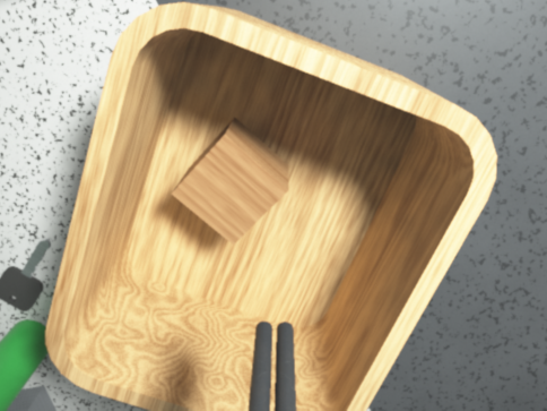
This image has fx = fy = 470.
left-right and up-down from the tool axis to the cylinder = left 0.141 meters, down 0.082 meters
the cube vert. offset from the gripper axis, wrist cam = up 0.023 meters
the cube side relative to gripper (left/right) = left
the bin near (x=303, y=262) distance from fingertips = 0.127 meters
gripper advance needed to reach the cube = 0.083 meters
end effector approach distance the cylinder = 0.094 meters
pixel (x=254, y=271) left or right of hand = left
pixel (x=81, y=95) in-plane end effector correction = left 0.098 meters, up 0.055 meters
